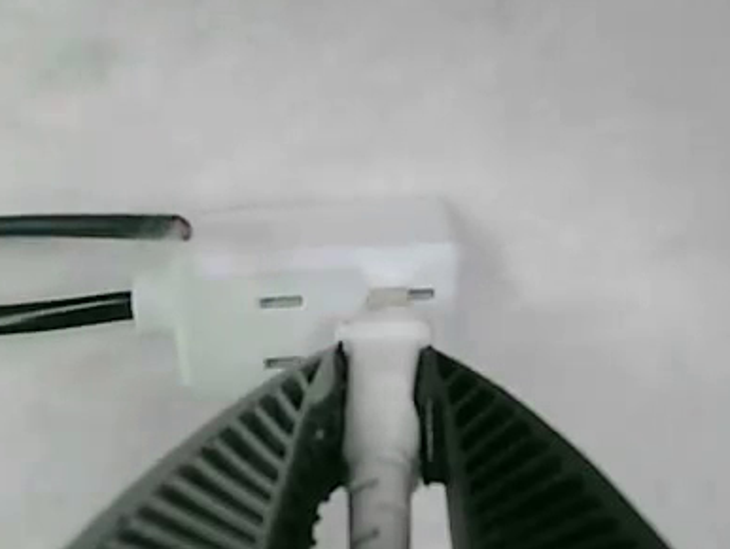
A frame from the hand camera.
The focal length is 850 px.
Distance between the white socket at <303, 281> and the surface at <691, 222> please Answer: 7.7 centimetres
the camera and the white socket at <303, 281> more than 9 centimetres apart? Answer: Yes
What's the distance between the white plug at <382, 379> and the surface at <553, 63>? Answer: 6.4 centimetres
Along the viewing direction, how far away is the surface at <369, 36>? Answer: 14.3 centimetres
What's the distance from my viewpoint to the white plug at <382, 379>? Answer: 12.6 centimetres
